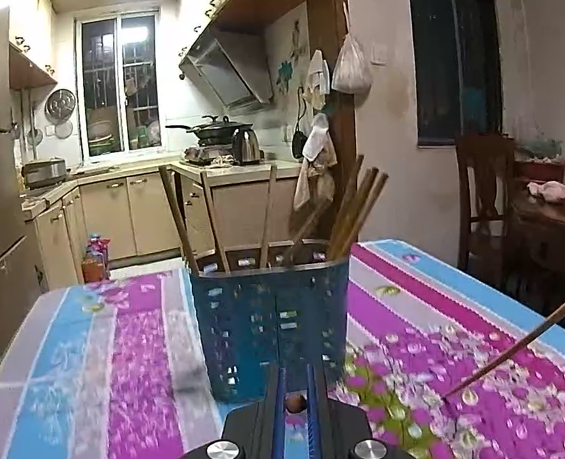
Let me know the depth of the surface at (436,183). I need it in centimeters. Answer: 186.2 centimeters
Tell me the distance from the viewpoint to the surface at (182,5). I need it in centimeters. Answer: 278.7 centimeters
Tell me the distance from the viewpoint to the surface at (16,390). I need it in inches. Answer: 14.7 inches
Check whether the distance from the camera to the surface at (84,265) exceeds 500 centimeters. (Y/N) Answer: N
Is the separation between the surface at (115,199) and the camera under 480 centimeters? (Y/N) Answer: Y
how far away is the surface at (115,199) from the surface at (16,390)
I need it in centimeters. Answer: 272.5 centimeters
